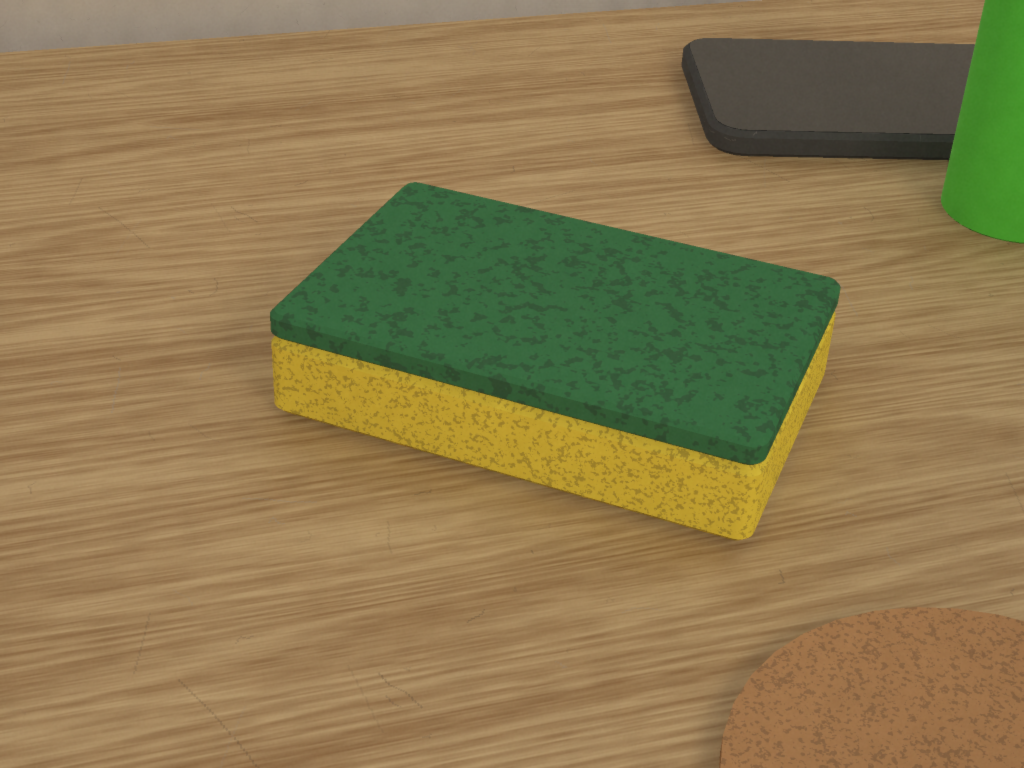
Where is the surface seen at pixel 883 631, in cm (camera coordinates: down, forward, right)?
(4.5, 28.1, 6.8)

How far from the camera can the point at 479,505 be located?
12.30 inches

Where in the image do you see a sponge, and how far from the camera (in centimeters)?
[561,354], 31.3 centimeters

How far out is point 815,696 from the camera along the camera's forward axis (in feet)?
0.874

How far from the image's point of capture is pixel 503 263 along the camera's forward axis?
0.343 meters

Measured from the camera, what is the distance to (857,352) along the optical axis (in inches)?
14.43

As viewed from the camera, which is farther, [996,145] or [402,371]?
[996,145]

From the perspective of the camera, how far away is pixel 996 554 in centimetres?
30.7

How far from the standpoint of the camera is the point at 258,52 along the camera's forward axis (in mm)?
502

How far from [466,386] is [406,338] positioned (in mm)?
17

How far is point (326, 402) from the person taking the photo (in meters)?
0.327

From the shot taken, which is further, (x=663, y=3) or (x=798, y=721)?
(x=663, y=3)

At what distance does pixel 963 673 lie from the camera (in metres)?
0.273

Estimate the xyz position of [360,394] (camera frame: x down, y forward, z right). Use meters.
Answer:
(0.002, 0.322, -0.032)

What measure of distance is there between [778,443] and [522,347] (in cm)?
5.5

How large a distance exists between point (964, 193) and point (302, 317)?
19.7 cm

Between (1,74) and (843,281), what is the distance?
0.267 metres
